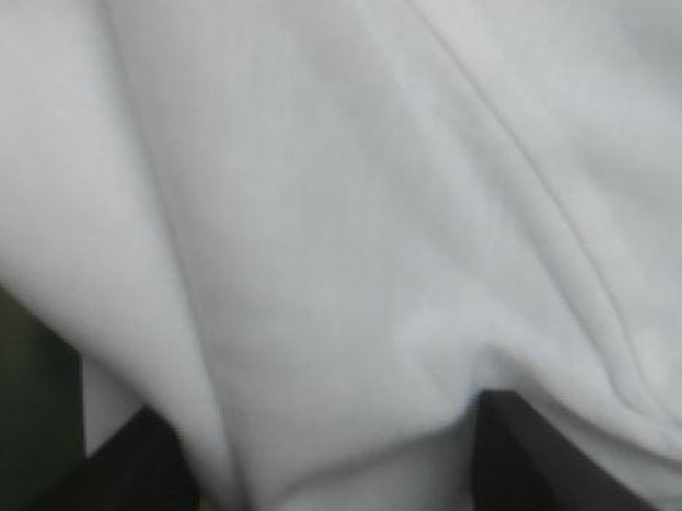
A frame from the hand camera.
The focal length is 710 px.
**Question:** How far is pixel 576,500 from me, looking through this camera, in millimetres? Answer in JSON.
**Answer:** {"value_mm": 83}

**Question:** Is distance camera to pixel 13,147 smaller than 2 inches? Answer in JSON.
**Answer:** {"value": false}

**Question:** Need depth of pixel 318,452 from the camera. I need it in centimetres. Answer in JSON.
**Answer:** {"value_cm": 10.7}

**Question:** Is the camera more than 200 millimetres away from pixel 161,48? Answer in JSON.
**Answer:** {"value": false}

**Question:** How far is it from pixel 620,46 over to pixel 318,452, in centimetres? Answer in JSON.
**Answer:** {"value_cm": 7.8}

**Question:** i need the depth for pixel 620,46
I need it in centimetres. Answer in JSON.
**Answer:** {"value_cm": 11.1}

